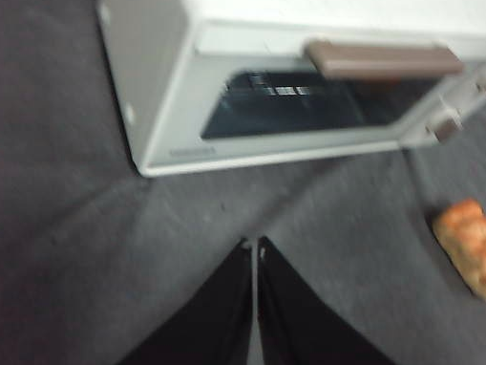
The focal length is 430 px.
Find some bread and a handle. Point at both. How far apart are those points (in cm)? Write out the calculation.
Bread: at (465, 232), depth ≈ 45.2 cm
Handle: at (336, 60), depth ≈ 27.2 cm
Offset in the image plane ≈ 22.0 cm
Depth offset = 45.2 - 27.2 = 18.0 cm
Total distance = √(offset in the image plane² + depth offset²) = √(22.0² + 18.0²) = 28.4 cm
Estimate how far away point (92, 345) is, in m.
0.302
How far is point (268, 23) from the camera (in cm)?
25.4
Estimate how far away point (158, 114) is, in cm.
30.0
